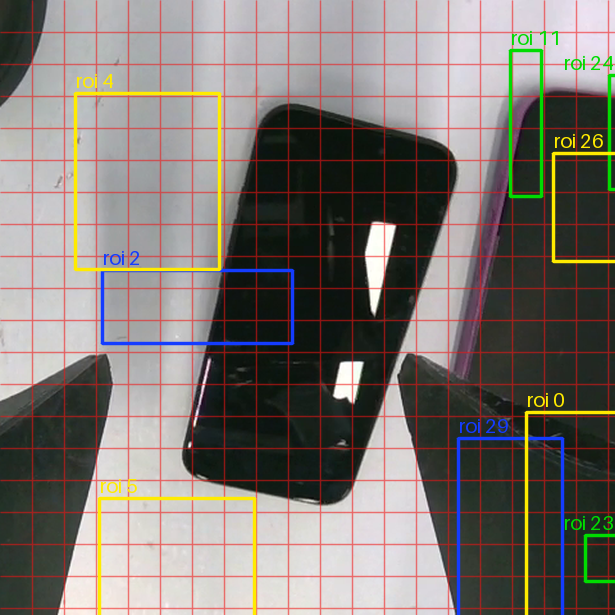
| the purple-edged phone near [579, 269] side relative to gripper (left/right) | right |
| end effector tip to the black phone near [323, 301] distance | 2.0 inches |
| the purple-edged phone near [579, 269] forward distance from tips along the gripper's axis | 1.8 inches |
